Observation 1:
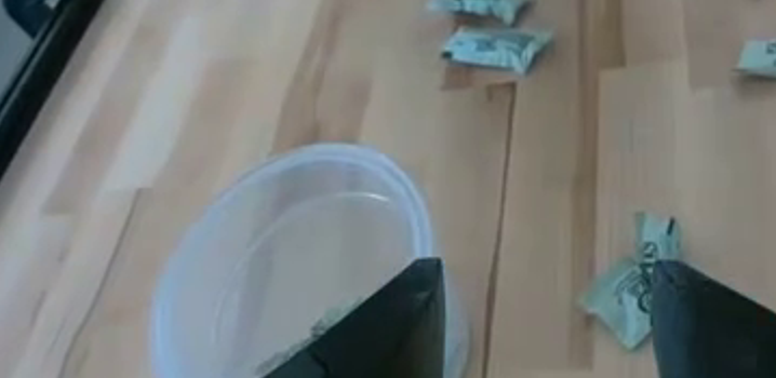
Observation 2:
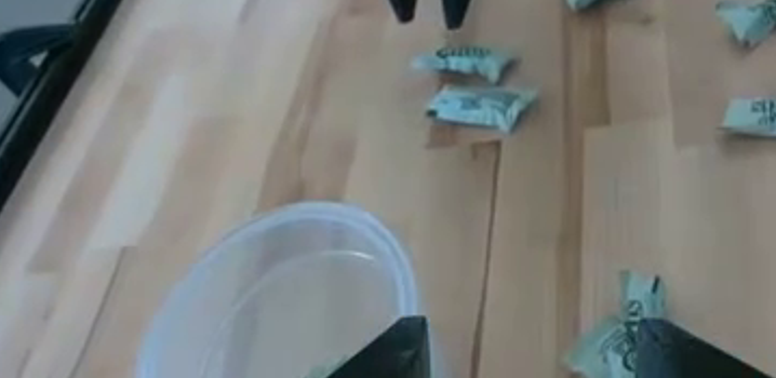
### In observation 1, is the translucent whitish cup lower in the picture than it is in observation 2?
no

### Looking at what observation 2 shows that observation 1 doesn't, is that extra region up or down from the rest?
up

